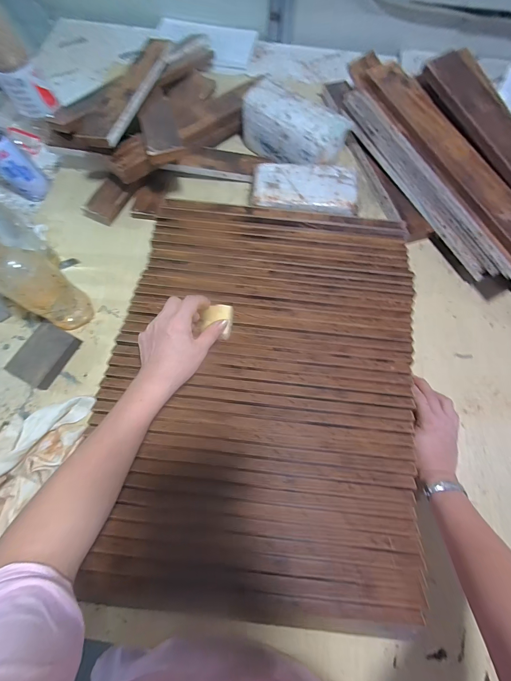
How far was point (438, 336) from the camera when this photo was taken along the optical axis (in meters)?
0.51

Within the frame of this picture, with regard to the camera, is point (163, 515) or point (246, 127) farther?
point (246, 127)

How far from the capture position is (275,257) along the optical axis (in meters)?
0.49

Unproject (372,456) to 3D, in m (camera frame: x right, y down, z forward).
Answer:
(0.164, 0.162, 0.387)

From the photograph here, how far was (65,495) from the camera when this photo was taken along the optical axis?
0.877 feet

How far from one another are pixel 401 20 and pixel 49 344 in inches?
47.85

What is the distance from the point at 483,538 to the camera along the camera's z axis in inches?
12.20

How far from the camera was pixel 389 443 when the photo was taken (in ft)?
1.29

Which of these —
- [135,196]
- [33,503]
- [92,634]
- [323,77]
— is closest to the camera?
[33,503]

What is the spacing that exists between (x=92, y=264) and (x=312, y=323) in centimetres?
45.4

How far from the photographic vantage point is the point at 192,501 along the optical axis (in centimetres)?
37.2

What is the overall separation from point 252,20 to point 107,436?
118.0 cm

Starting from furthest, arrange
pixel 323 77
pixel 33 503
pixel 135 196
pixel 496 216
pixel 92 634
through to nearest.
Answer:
pixel 323 77
pixel 135 196
pixel 496 216
pixel 92 634
pixel 33 503

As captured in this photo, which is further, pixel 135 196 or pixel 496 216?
pixel 135 196

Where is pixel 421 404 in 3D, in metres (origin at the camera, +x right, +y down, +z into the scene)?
(0.256, 0.099, 0.425)

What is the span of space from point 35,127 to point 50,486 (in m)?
0.84

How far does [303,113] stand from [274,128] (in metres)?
0.06

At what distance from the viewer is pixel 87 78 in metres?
0.75

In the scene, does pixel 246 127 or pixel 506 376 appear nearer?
pixel 506 376

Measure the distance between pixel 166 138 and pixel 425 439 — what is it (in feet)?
2.17

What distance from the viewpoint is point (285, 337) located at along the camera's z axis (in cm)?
44.0

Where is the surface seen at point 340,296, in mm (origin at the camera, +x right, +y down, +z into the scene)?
(144, -75, 469)

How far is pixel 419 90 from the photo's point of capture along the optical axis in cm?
51.8
